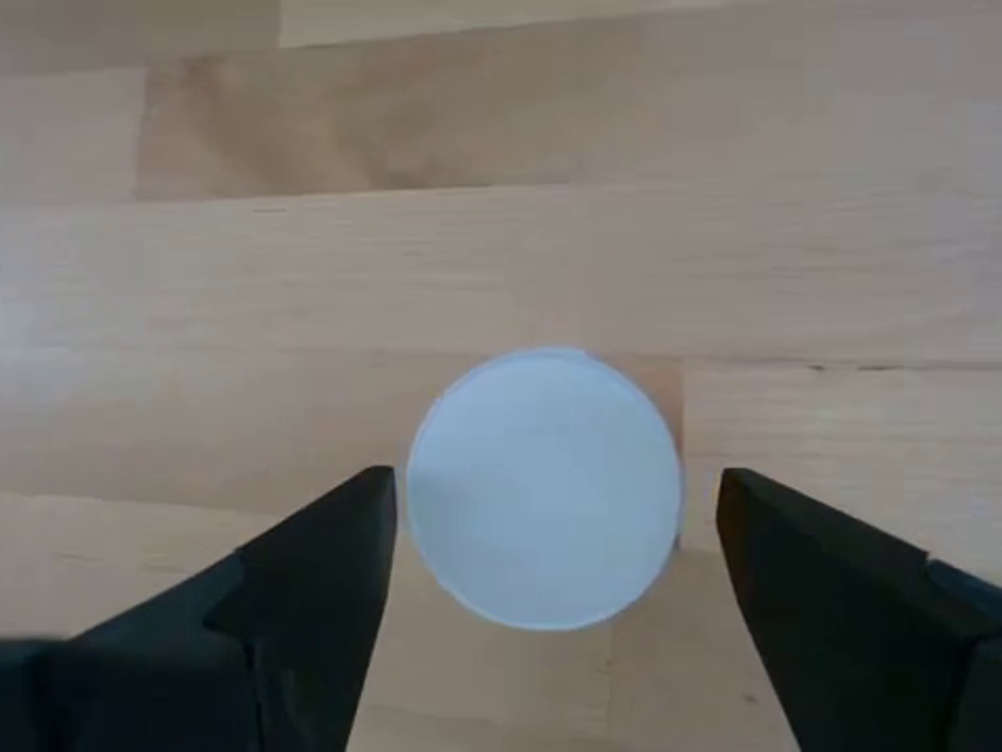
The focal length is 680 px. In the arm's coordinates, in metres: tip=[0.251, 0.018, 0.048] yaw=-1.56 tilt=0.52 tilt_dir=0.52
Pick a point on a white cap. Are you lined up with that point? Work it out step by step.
White cap: pixel (545, 487)
Spot straight below the gripper: (565, 487)
Error right in the picture ≈ -0.002 m
Error up in the picture ≈ 0.000 m
Picture right, in the arm's axes = (cos(yaw), sin(yaw)) = (cos(-1.56), sin(-1.56)) = (0.011, -1.000)
Picture up, in the arm's axes = (-sin(yaw), cos(yaw)) = (1.000, 0.011)
Move = error right · picture right + error up · picture up = -0.002 · (0.011, -1.000) + 0.000 · (1.000, 0.011) = (0.000, 0.002) m
Goal = tip + move = (0.251, 0.018) + (0.000, 0.002) = (0.251, 0.020) m
Distance to move = √(0.000² + 0.002²) = 0.002 m
Lined up (within 0.02 m)? 0.002 < 0.02, so yes
